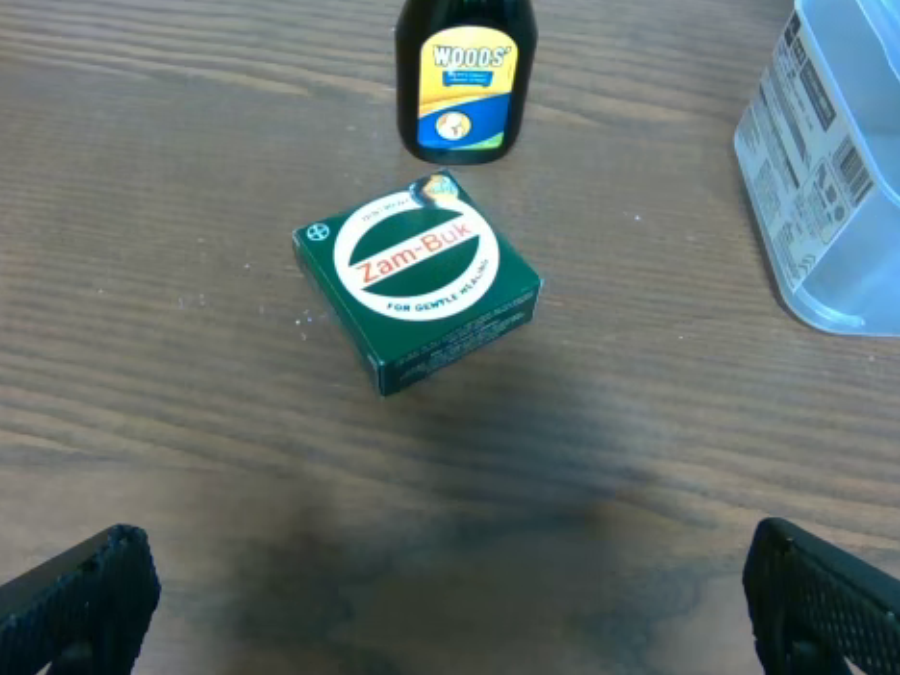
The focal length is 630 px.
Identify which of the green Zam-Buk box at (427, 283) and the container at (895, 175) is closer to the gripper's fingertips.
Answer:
the green Zam-Buk box
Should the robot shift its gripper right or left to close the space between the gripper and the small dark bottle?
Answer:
right
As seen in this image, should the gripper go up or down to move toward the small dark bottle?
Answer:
up
